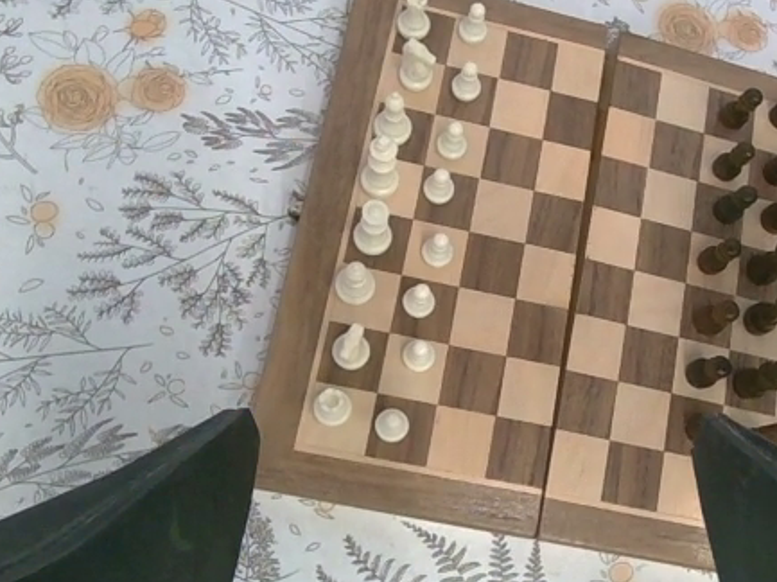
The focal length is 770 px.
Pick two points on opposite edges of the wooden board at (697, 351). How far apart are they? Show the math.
Real span ≈ 28.4 cm
Opposite edges: (666, 559), (740, 69)
Span in pixels = sqrt((740 - 666)^2 + (559 - 69)^2) = 496 px
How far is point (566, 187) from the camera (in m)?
0.42
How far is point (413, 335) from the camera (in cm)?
38.5
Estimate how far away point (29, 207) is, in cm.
38.9
